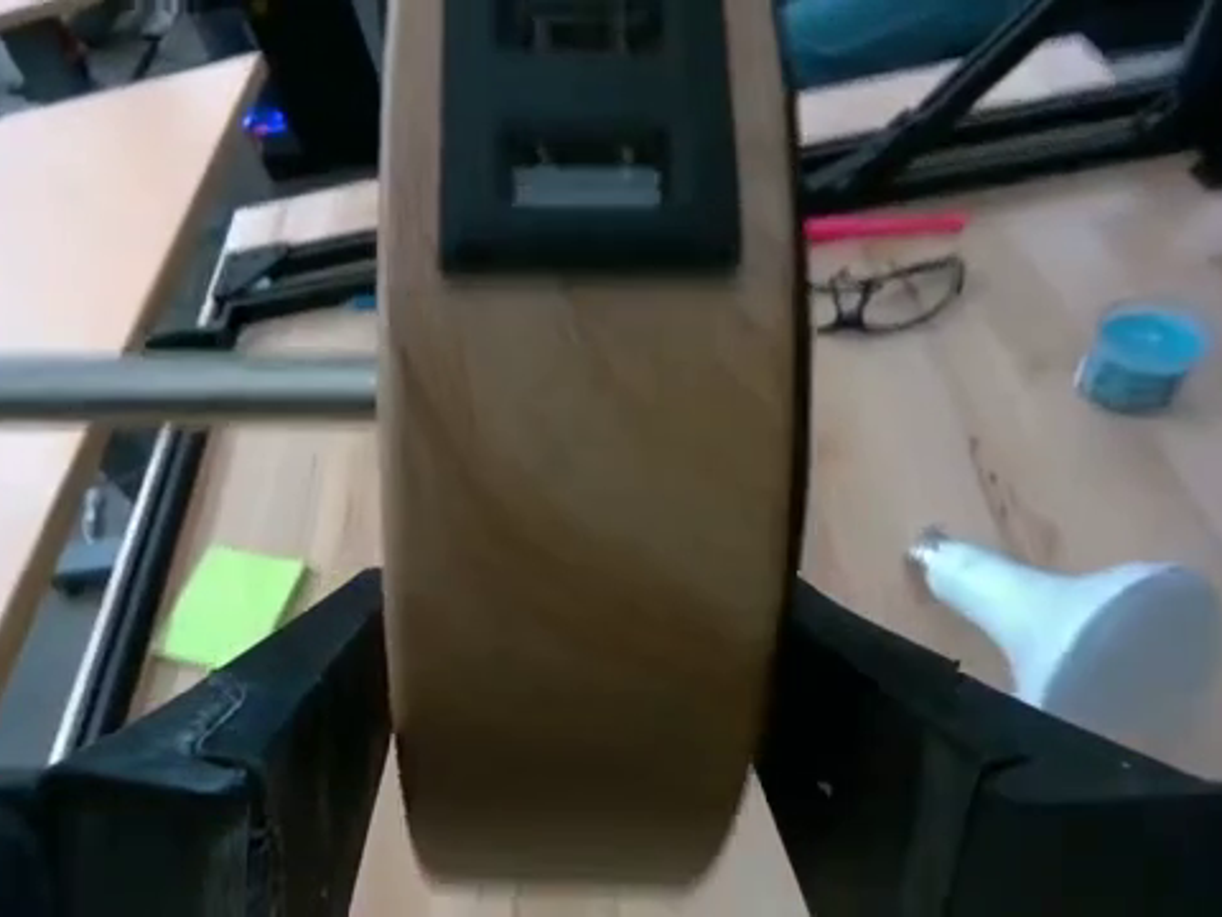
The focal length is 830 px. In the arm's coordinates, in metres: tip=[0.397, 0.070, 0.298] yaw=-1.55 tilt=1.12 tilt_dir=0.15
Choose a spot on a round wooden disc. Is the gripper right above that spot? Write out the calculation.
Round wooden disc: pixel (591, 434)
Going straight down, the gripper lands at: (572, 610)
Error right in the picture ≈ 0.011 m
Error up in the picture ≈ -0.019 m, after correcting for the viewing angle (in raw pixels, the point is above the landing spot)
Picture right, in the arm's axes = (cos(yaw), sin(yaw)) = (cos(-1.55), sin(-1.55)) = (0.021, -1.000)
Picture up, in the arm's axes = (-sin(yaw), cos(yaw)) = (1.000, 0.021)
Move = error right × picture right + error up × picture up = 0.011 × (0.021, -1.000) + (-0.019) × (1.000, 0.021) = (-0.019, -0.011) m
Goal = tip + move = (0.397, 0.070) + (-0.019, -0.011) = (0.378, 0.059) m
Distance to move = √((-0.019)² + (-0.011)²) = 0.022 m
Lined up (within 0.02 m)? 0.022 ≥ 0.02, so no
